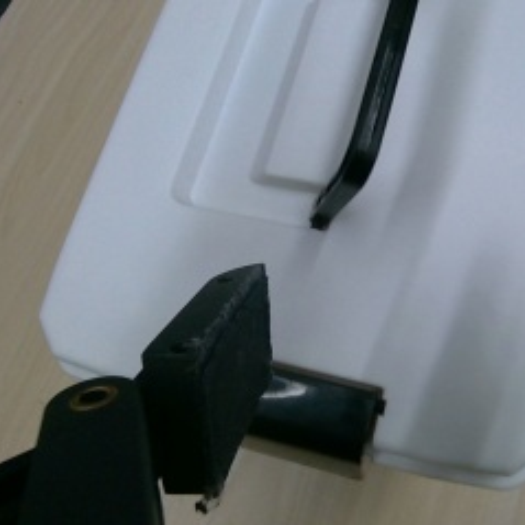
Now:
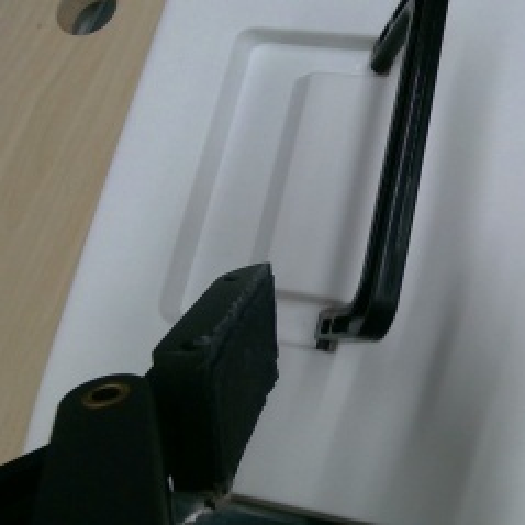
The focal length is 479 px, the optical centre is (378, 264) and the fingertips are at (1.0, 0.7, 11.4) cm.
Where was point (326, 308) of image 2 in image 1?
[320, 194]
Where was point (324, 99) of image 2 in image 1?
[332, 15]
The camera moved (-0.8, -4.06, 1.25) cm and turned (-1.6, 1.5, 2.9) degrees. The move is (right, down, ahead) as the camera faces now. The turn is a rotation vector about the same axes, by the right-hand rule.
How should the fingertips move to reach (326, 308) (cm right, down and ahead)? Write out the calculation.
In image 1: (320, 194)
Lens distortion: small
Without the rotation = (320, 194) rotated by (1.6, -1.5, -2.9) degrees = (303, 183)
Shift in y = 183 − 308 = -125 px
Pixels from centre = 183 − 264 = -81 px
Depth = (focal length × move down − pixels from centre × move ahead) / shift = (479 × (-4.06) − (-81) × 1.25) / (-125) = (-1944.74 − (-101.25)) / (-125) = -1843.49 / (-125) = 14.7 cm
Right of the camera = (x − centre x) × depth / focal length = (326 − 378) × 14.7 / 479 = -1.6 cm
Down from the camera = (y − centre y) × depth / focal length = (308 − 264) × 14.7 / 479 = 1.4 cm
Offset = (right, down, depth) − fingertips = (-1.6, 1.4, 14.7) − (1.0, 0.7, 11.4) = (-2.6, 0.7, 3.3) cm
Would closing now pinch that exact spot? no
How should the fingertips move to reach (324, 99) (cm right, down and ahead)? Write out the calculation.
In image 1: (332, 15)
Lens distortion: small
Without the rotation = (332, 15) rotated by (1.6, -1.5, -2.9) degrees = (305, 0)
Shift in y = 0 − 99 = -99 px
Pixels from centre = 0 − 264 = -264 px
Depth = (focal length × move down − pixels from centre × move ahead) / shift = (479 × (-4.06) − (-264) × 1.25) / (-99) = (-1944.74 − (-330)) / (-99) = -1614.74 / (-99) = 16.3 cm
Right of the camera = (x − centre x) × depth / focal length = (324 − 378) × 16.3 / 479 = -1.8 cm
Down from the camera = (y − centre y) × depth / focal length = (99 − 264) × 16.3 / 479 = -5.6 cm
Offset = (right, down, depth) − fingertips = (-1.8, -5.6, 16.3) − (1.0, 0.7, 11.4) = (-2.8, -6.3, 4.9) cm
Would closing now pinch that exact spot? no
